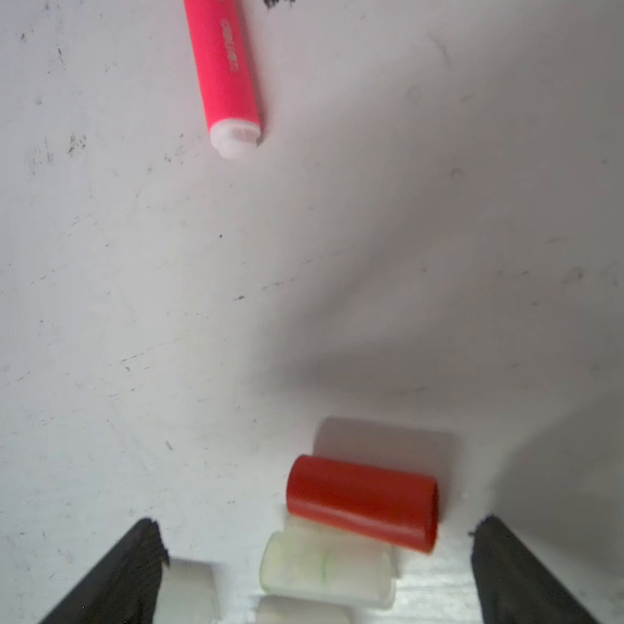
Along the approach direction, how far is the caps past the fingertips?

0.6 inches more.

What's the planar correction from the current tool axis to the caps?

Translate 0.1 inches right and 1.4 inches down.

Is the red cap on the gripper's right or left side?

Right.

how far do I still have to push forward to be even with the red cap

Something like 0.4 inches.

